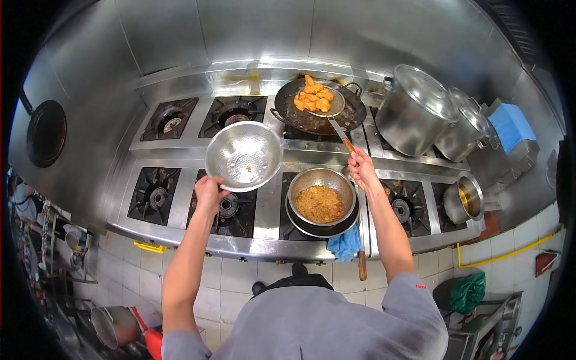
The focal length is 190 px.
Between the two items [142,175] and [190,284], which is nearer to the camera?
[190,284]

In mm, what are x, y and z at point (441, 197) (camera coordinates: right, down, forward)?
(877, 91, 799)

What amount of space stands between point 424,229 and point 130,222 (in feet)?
4.631

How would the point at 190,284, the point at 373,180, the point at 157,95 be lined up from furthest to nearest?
the point at 157,95
the point at 373,180
the point at 190,284

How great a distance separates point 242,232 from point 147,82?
1109 millimetres

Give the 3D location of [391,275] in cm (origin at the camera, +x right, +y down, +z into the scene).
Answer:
(24.8, 22.9, 35.8)

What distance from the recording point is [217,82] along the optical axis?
2.761 ft

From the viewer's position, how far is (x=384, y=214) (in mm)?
435

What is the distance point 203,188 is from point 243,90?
715mm

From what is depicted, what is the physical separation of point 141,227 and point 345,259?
2.978ft

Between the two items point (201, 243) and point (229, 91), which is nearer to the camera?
point (201, 243)

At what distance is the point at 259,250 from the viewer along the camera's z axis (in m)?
0.668

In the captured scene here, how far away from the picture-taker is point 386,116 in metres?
0.747

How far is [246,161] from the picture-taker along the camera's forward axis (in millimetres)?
584

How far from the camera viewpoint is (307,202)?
695 millimetres

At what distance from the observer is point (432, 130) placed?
0.688m

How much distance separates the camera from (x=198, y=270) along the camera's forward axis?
1.100 feet

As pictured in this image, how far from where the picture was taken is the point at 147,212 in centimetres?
67.1

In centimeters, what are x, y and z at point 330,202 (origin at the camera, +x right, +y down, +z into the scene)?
(15.6, 8.2, 70.0)

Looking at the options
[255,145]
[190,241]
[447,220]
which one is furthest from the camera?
[447,220]

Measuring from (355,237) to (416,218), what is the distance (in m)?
0.388

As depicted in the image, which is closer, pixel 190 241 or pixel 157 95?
pixel 190 241

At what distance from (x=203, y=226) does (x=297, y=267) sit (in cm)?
113.0
